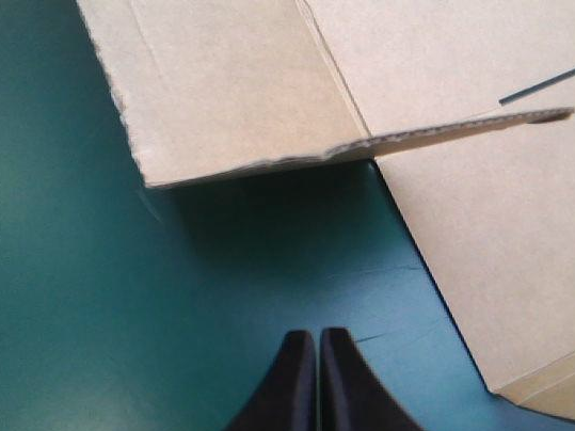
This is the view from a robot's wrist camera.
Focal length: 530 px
**The box seen at x=530, y=213, relative to the gripper: left side or right side?
(1) left
(2) right**
(2)

**With 20 centimetres more along my pointing direction, would I still be short of the box seen at x=530, y=213?
(1) No
(2) Yes**
(1)

**For alignment with the box seen at x=530, y=213, how much vertical motion in the tool frame does the gripper need?**
0.3 centimetres up.

